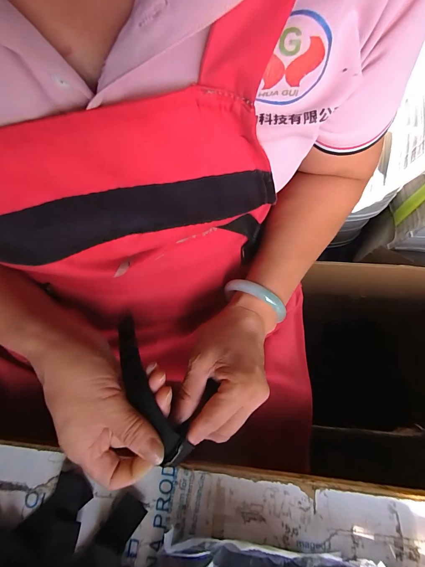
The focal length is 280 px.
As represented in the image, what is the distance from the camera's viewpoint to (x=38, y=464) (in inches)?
10.40

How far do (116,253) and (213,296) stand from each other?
5.00 inches

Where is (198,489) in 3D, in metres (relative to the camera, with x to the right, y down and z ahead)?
(-0.013, 0.191, 0.261)

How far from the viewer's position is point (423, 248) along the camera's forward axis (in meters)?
0.810

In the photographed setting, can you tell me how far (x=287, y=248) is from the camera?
11.52 inches

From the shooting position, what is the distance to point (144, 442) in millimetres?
209

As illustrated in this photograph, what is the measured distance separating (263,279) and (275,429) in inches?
8.01

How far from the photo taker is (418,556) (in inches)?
9.56

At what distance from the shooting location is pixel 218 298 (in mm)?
324

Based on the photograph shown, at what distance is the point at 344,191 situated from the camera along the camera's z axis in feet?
1.006

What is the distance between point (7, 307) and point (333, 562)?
337 mm

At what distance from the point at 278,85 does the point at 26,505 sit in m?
0.384

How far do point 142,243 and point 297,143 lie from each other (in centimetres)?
13.7

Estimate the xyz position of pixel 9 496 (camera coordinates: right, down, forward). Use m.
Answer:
(-0.185, 0.194, 0.256)

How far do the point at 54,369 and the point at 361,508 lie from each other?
0.966 ft

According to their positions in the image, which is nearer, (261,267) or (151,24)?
(151,24)

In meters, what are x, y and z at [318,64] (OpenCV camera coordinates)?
(0.056, -0.115, 0.147)

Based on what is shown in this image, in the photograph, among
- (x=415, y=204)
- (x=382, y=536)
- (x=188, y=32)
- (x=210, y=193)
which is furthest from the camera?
(x=415, y=204)

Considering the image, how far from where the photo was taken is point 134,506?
0.251 meters

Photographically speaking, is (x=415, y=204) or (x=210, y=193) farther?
(x=415, y=204)

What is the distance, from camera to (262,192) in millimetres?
213

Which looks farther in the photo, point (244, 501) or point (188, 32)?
point (244, 501)

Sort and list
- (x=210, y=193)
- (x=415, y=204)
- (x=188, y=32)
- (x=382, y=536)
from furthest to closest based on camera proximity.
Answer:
(x=415, y=204) → (x=382, y=536) → (x=210, y=193) → (x=188, y=32)
